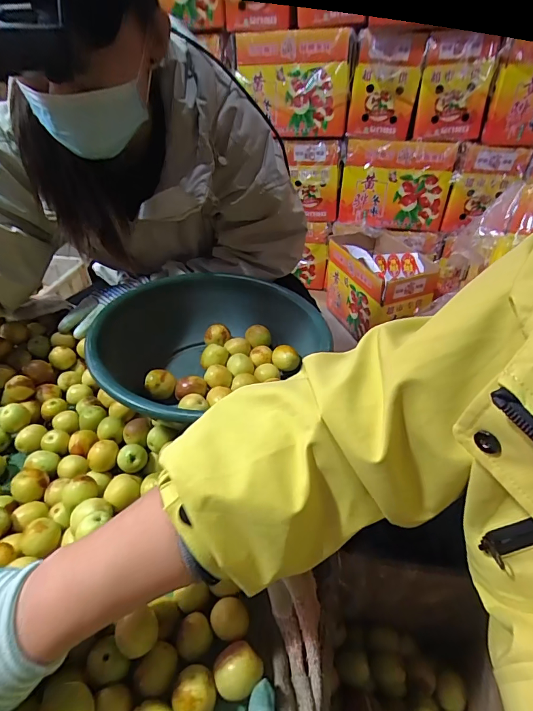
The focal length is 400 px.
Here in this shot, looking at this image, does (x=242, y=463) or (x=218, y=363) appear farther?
(x=218, y=363)

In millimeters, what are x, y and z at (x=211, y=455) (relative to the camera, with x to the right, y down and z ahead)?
(-36, 66, 264)

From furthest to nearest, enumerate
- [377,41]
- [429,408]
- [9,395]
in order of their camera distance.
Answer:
1. [377,41]
2. [9,395]
3. [429,408]

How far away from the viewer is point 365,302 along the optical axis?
122.1 cm

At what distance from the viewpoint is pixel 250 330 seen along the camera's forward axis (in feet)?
1.83

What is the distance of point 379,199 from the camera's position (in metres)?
1.29

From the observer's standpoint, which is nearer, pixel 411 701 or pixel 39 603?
pixel 39 603

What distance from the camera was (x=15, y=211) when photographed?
55.1cm

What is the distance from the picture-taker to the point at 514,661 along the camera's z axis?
0.20 m

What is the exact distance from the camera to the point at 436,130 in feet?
3.80

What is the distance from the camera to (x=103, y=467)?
17.55 inches

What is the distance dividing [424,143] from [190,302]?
0.99 meters

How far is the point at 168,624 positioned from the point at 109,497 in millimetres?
133

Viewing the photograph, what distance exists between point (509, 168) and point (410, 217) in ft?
0.96

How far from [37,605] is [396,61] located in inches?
53.90

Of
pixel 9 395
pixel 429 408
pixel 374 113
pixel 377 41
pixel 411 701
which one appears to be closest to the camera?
pixel 429 408

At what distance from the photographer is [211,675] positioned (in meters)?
0.30

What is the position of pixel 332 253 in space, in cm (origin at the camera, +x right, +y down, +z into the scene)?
(22.1, -34.1, 133.1)

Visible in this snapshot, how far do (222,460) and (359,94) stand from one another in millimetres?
1222

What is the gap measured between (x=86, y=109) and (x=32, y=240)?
22.1 centimetres

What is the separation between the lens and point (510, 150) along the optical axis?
1132mm

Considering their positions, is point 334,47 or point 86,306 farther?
point 334,47

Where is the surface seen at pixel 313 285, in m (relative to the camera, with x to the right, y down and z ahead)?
(0.184, -0.274, 1.555)
